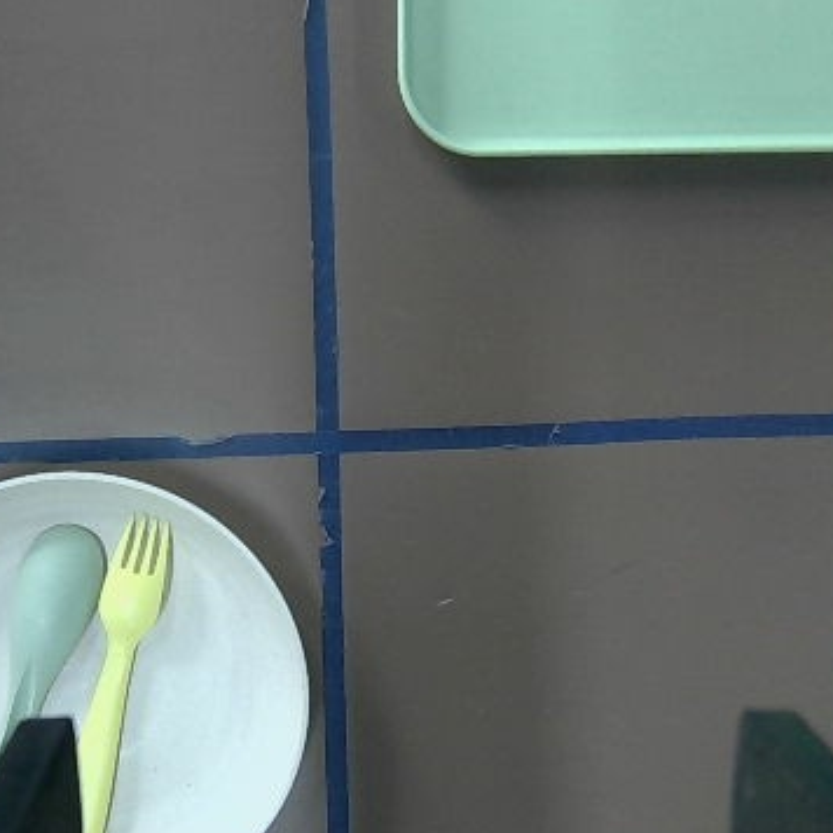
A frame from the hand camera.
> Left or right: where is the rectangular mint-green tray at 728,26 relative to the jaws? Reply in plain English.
From what I can see, right.
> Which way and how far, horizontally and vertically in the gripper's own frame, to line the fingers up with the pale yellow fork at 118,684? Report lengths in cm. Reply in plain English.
It's 10.7 cm left and 11.2 cm down.
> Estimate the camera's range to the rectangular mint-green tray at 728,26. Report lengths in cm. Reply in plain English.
Somewhere near 45.0 cm.
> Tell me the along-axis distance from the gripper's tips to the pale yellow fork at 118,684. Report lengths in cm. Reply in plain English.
Estimated 29.2 cm.
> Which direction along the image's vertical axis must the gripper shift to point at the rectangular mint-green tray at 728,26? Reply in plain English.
Up, in the image.
